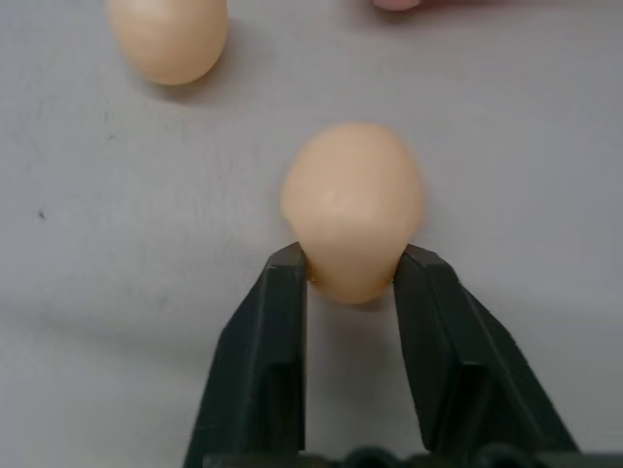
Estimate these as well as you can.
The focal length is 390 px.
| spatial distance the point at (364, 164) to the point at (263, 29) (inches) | 4.0 |
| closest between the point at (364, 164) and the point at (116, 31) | point at (364, 164) |
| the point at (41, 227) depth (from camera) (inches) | 4.8 |
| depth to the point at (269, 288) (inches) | 3.1 |
